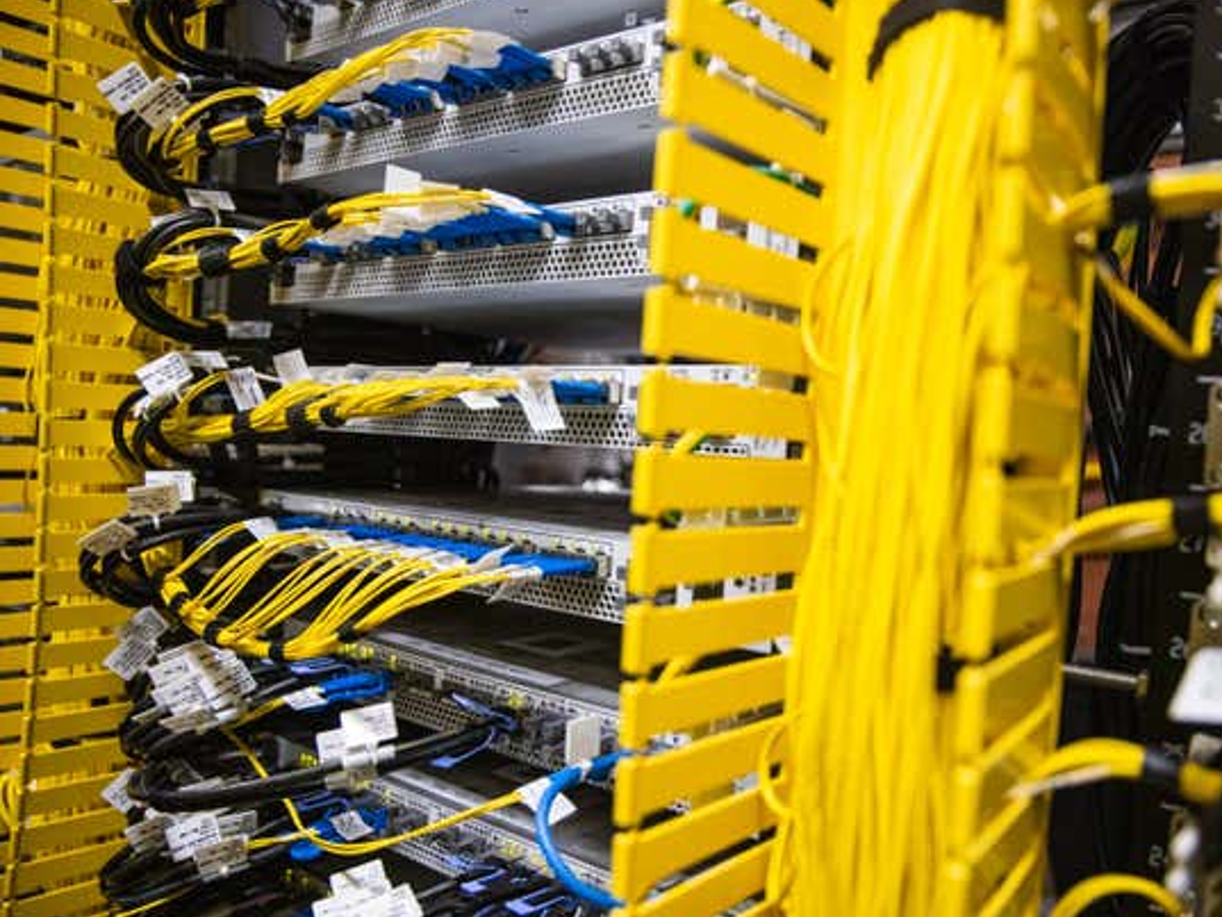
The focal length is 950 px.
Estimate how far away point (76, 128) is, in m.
0.941
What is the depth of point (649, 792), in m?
0.468
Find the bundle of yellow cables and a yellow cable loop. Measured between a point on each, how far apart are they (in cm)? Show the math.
Bundle of yellow cables: at (324, 403), depth: about 71.6 cm
Yellow cable loop: at (1163, 531), depth: about 40.7 cm
Gap in the image plane: about 49.6 cm
Depth gap = 71.6 - 40.7 = 30.9 cm
Distance = sqrt(gap in the image plane^2 + depth gap^2) = sqrt(49.6^2 + 30.9^2) = 58.4 cm
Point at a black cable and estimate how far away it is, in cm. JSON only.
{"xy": [296, 779], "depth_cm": 68.2}
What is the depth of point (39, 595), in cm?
92.6
